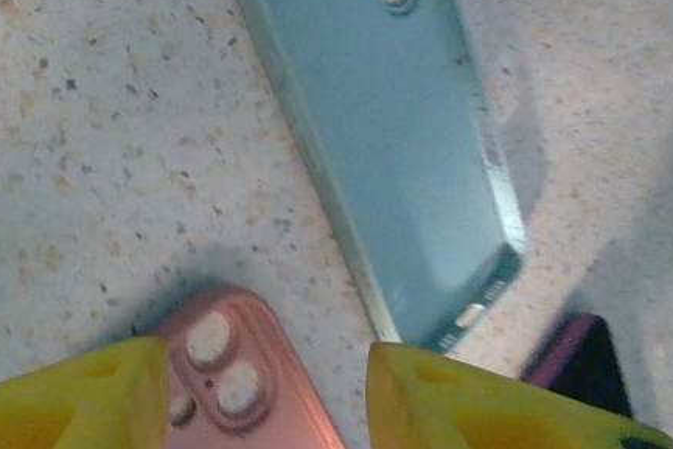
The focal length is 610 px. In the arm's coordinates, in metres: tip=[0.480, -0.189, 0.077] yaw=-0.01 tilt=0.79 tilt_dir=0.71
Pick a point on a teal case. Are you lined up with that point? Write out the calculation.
Teal case: pixel (383, 106)
Going straight down, the gripper lands at: (109, 298)
Gap right in the image ≈ 0.089 m
Gap up in the image ≈ 0.050 m
Image right, in the arm's axes = (cos(yaw), sin(yaw)) = (cos(-0.01), sin(-0.01)) = (1.000, -0.010)
Image up, in the arm's axes = (-sin(yaw), cos(yaw)) = (0.010, 1.000)
Move = gap right × image right + gap up × image up = 0.089 × (1.000, -0.010) + 0.050 × (0.010, 1.000) = (0.089, 0.049) m
Goal = tip + move = (0.480, -0.189) + (0.089, 0.049) = (0.569, -0.140) m
Distance to move = √(0.089² + 0.049²) = 0.102 m
Lined up (within 0.02 m)? 0.102 ≥ 0.02, so no
